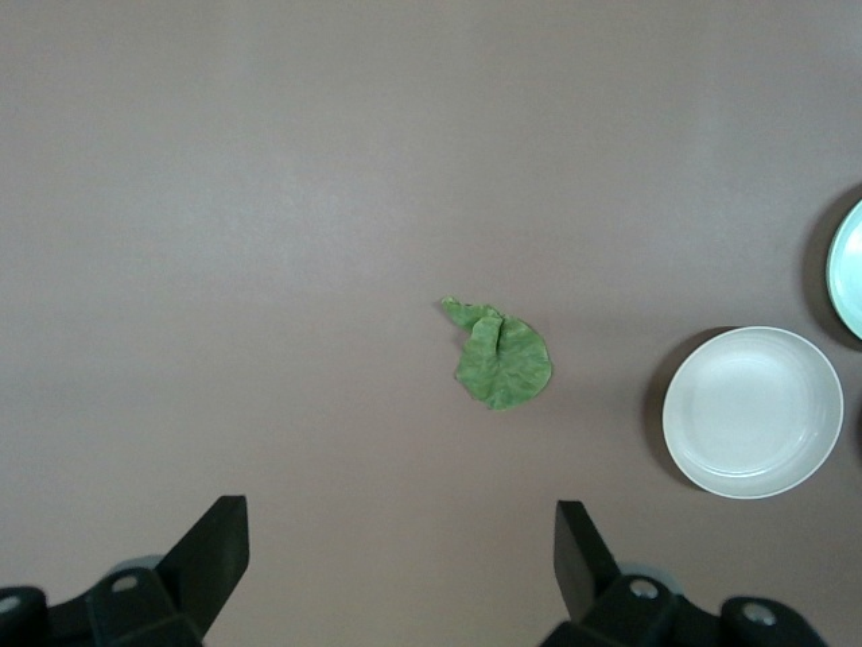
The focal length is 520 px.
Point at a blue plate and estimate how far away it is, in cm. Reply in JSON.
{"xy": [837, 268], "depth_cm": 56.5}
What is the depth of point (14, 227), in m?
0.60
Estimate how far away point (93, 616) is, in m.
0.10
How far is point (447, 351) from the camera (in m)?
0.60
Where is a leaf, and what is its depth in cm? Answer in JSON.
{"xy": [504, 367], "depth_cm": 59.8}
